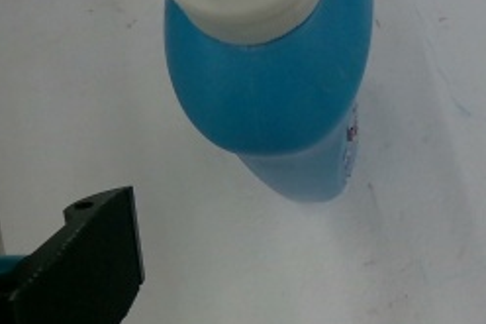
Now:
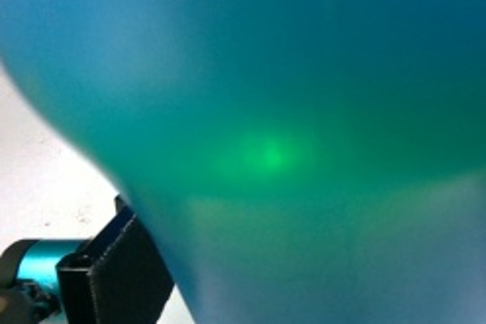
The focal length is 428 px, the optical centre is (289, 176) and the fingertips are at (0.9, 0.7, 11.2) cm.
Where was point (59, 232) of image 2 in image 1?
[103, 19]
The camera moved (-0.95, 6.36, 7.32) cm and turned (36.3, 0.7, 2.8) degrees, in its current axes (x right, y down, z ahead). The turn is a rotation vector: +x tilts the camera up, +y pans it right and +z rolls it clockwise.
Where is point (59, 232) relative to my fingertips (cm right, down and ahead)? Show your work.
Match in image 1: (103, 19)
Lens distortion: small
Without the rotation = (103, 19) rotated by (-36.3, -0.7, -2.8) degrees = (99, 309)
Shift in y = 309 - 232 = 77 px
Pixels from centre = 309 - 176 = 133 px
Depth = (focal length · move down - pixels from centre · move ahead) / shift = (428 · 6.36 - 133 · 7.32) / 77 = (2722.08 - 973.56) / 77 = 1748.52 / 77 = 22.7 cm
Right of the camera = (x - centre x) · depth / focal length = (59 - 289) · 22.7 / 428 = -12.2 cm
Down from the camera = (y - centre y) · depth / focal length = (232 - 176) · 22.7 / 428 = 3.0 cm
From the fingertips = (right, down, depth) - fingertips = (-12.2, 3.0, 22.7) - (0.9, 0.7, 11.2) = (-13.1, 2.3, 11.5) cm
Between the fingers? no
